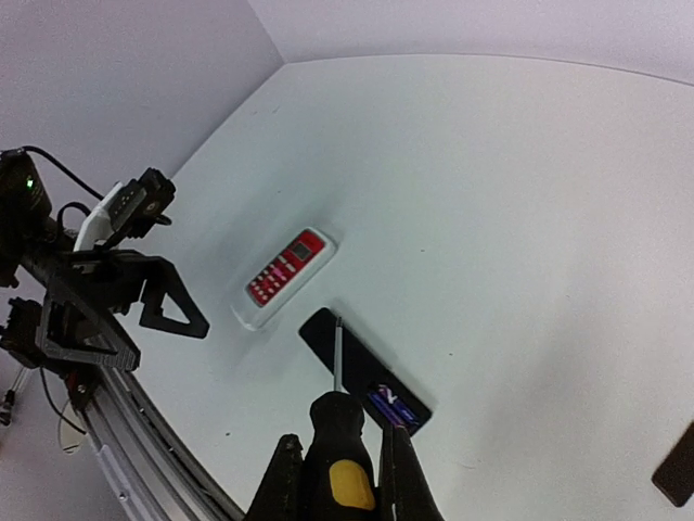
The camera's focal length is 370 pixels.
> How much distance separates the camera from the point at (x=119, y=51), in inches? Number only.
22.2
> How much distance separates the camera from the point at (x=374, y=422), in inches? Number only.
11.5
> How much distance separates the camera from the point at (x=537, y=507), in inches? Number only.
7.9
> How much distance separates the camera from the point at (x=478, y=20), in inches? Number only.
19.7
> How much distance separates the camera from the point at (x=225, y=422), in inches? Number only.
13.7
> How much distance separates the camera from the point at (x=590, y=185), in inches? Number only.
12.7
